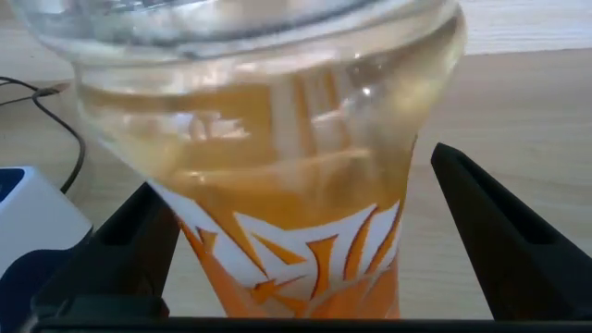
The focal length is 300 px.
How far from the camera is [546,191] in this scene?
0.589 feet

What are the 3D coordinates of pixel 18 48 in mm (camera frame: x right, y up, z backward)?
(-435, 190, -472)

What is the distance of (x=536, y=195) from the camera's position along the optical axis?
0.179 meters

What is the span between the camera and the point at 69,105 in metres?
0.384

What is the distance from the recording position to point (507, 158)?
0.199m

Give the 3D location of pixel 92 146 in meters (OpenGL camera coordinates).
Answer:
(-0.204, 0.022, -0.301)

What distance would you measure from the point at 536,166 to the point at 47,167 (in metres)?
0.396

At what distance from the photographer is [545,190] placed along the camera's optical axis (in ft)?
0.592

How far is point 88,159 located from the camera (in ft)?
0.931

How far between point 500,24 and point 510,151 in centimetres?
17.5

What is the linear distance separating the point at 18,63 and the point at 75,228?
46.6 cm

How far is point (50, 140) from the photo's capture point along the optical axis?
0.323 meters

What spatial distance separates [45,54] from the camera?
467mm

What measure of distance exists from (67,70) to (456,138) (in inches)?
22.09

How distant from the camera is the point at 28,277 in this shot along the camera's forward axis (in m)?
0.173

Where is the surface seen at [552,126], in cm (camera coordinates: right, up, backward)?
(18.1, 3.0, -21.3)
